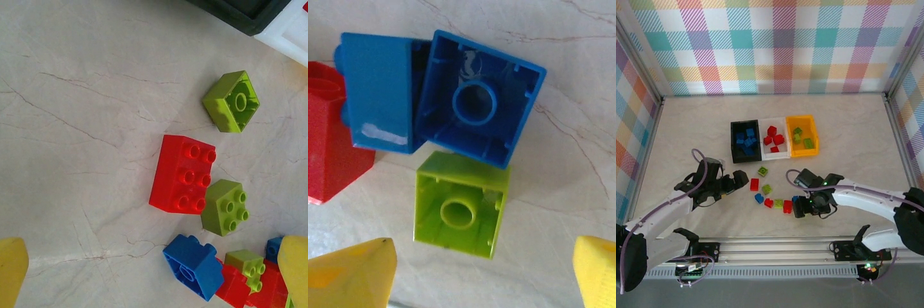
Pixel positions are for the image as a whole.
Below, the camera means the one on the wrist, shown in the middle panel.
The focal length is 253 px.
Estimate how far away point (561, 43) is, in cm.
8.2
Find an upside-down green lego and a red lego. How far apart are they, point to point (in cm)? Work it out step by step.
Upside-down green lego: at (461, 205), depth ~ 9.6 cm
Red lego: at (308, 146), depth ~ 7.8 cm
Gap across the image ~ 5.2 cm
Depth gap = 9.6 - 7.8 = 1.8 cm
Total distance = sqrt(gap across the image**2 + depth gap**2) = sqrt(5.2**2 + 1.8**2) = 5.5 cm
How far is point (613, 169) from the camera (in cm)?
9.5
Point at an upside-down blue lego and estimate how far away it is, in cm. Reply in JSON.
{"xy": [480, 106], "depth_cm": 8.9}
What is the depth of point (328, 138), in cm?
7.8
